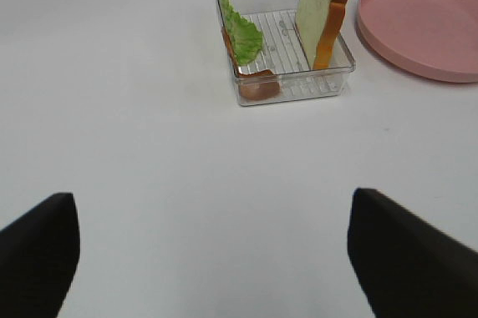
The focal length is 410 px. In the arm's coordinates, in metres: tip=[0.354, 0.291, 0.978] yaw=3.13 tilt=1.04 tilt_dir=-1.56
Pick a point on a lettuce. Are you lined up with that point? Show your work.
Lettuce: at (244, 35)
Where the gripper would land, going straight down: below the picture
Error right in the picture ≈ 0.037 m
Error up in the picture ≈ 0.346 m
Picture right, in the arm's axes = (cos(yaw), sin(yaw)) = (cos(3.13), sin(3.13)) = (-1.000, 0.012)
Picture up, in the arm's axes = (-sin(yaw), cos(yaw)) = (-0.012, -1.000)
Move = error right × picture right + error up × picture up = 0.037 × (-1.000, 0.012) + 0.346 × (-0.012, -1.000) = (-0.041, -0.346) m
Goal = tip + move = (0.354, 0.291) + (-0.041, -0.346) = (0.313, -0.055) m
Distance to move = √((-0.041)² + (-0.346)²) = 0.348 m
Lined up (within 0.02 m)? 0.348 ≥ 0.02, so no
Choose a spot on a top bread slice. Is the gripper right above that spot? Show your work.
Top bread slice: at (320, 12)
Where the gripper would land, going straight down: below the picture
Error right in the picture ≈ 0.118 m
Error up in the picture ≈ 0.324 m
Picture right, in the arm's axes = (cos(yaw), sin(yaw)) = (cos(3.13), sin(3.13)) = (-1.000, 0.012)
Picture up, in the arm's axes = (-sin(yaw), cos(yaw)) = (-0.012, -1.000)
Move = error right × picture right + error up × picture up = 0.118 × (-1.000, 0.012) + 0.324 × (-0.012, -1.000) = (-0.122, -0.323) m
Goal = tip + move = (0.354, 0.291) + (-0.122, -0.323) = (0.232, -0.032) m
Distance to move = √((-0.122)² + (-0.323)²) = 0.345 m
Lined up (within 0.02 m)? 0.345 ≥ 0.02, so no
